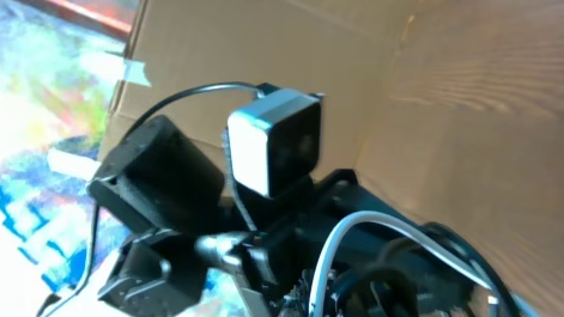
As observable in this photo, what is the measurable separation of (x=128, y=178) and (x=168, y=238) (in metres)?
0.05

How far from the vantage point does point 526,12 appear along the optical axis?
0.52 meters

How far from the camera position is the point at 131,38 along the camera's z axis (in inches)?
35.90

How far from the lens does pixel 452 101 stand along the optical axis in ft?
2.07

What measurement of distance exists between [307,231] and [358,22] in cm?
85.2

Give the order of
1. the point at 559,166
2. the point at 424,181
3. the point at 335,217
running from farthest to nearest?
1. the point at 424,181
2. the point at 559,166
3. the point at 335,217

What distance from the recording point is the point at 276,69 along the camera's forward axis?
3.112 feet

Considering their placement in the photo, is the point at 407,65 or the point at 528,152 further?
the point at 407,65

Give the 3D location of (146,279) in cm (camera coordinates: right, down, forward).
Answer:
(-9.8, 8.8, 28.5)

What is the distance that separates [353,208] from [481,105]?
434 mm

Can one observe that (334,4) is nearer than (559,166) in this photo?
No

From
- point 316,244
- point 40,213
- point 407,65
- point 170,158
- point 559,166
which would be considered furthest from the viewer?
point 40,213

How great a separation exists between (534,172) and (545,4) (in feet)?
0.78

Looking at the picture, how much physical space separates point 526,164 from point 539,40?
17.1 centimetres

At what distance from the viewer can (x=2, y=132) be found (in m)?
0.94

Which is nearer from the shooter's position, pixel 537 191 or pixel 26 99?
pixel 537 191

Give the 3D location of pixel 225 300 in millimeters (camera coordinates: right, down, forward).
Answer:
(-154, 393, 1064)

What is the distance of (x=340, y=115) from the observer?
985 millimetres

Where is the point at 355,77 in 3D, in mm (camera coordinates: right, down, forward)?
(183, -202, 969)

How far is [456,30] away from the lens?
703mm

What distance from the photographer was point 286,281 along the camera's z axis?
0.616 ft

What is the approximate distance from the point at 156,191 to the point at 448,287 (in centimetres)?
17.0

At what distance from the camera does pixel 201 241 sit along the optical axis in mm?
263
